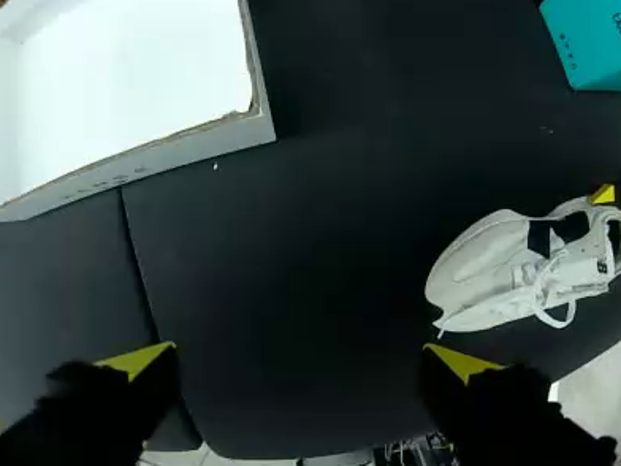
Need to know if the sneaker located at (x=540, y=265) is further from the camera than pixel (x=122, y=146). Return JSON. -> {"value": false}
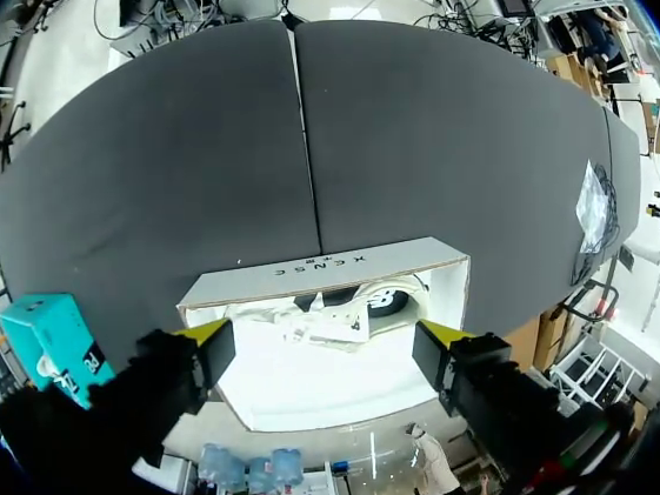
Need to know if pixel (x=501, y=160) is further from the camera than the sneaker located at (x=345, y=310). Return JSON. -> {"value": true}
